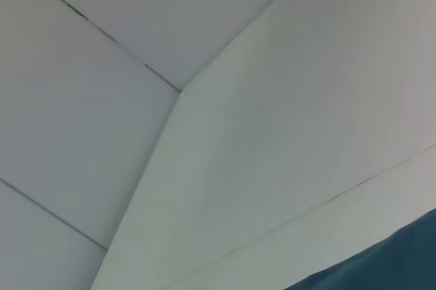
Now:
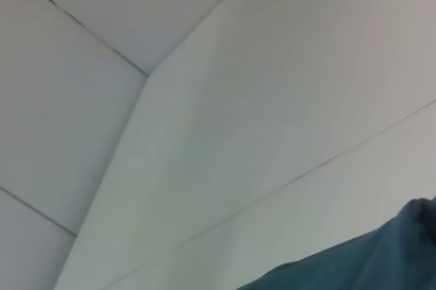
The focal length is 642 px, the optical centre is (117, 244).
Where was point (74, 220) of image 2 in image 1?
[105, 234]
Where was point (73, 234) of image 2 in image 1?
[104, 247]
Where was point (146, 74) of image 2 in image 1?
[178, 90]
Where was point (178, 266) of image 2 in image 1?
[212, 281]
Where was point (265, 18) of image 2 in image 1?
[300, 35]
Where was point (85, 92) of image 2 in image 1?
[118, 108]
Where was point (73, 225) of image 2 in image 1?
[104, 239]
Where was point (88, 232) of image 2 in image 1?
[120, 246]
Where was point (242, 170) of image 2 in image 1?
[278, 186]
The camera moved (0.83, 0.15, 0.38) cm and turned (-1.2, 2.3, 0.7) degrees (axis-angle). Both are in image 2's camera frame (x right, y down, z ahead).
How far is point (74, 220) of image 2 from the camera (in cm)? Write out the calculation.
Same point in image 1: (105, 234)
Lens distortion: small
With the camera's turn undone = (105, 234) rotated by (1.2, -2.3, -0.7) degrees = (79, 221)
Disparity in x = 79 - 74 = 5 px, too small to triangulate
Estimated depth ≈ 118.0 cm
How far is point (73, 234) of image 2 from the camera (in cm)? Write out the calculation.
Same point in image 1: (104, 247)
Lens distortion: small
With the camera's turn undone = (104, 247) rotated by (1.2, -2.3, -0.7) degrees = (78, 234)
Disparity in x = 78 - 73 = 5 px, too small to triangulate
Estimated depth ≈ 117.5 cm
